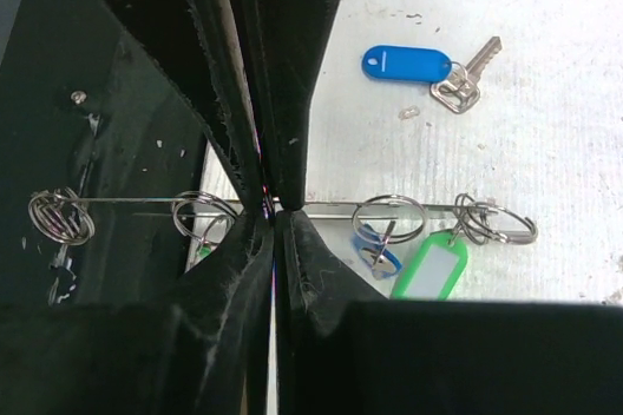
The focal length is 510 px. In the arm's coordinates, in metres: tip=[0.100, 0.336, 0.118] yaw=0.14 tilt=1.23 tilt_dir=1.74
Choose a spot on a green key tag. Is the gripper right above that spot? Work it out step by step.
Green key tag: pixel (427, 280)
Going straight down, the gripper lands at: (272, 221)
Gap right in the picture ≈ 0.065 m
Gap up in the picture ≈ -0.003 m
Picture right, in the arm's axes = (cos(yaw), sin(yaw)) = (cos(0.14), sin(0.14)) = (0.990, 0.140)
Picture up, in the arm's axes = (-sin(yaw), cos(yaw)) = (-0.140, 0.990)
Move = gap right * picture right + gap up * picture up = 0.065 * (0.990, 0.140) + (-0.003) * (-0.140, 0.990) = (0.065, 0.006) m
Target = tip + move = (0.100, 0.336) + (0.065, 0.006) = (0.165, 0.342) m
Length of the move = sqrt(0.065^2 + 0.006^2) = 0.065 m
Lined up (within 0.02 m)? 0.065 >= 0.02, so no
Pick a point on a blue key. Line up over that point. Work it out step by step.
Blue key: pixel (392, 64)
Going straight down, the gripper lands at: (272, 221)
Gap right in the picture ≈ 0.056 m
Gap up in the picture ≈ 0.114 m
Picture right, in the arm's axes = (cos(yaw), sin(yaw)) = (cos(0.14), sin(0.14)) = (0.990, 0.140)
Picture up, in the arm's axes = (-sin(yaw), cos(yaw)) = (-0.140, 0.990)
Move = gap right * picture right + gap up * picture up = 0.056 * (0.990, 0.140) + 0.114 * (-0.140, 0.990) = (0.039, 0.121) m
Target = tip + move = (0.100, 0.336) + (0.039, 0.121) = (0.139, 0.457) m
Length of the move = sqrt(0.039^2 + 0.121^2) = 0.127 m
Lined up before the move (within 0.02 m)? 0.127 >= 0.02, so no
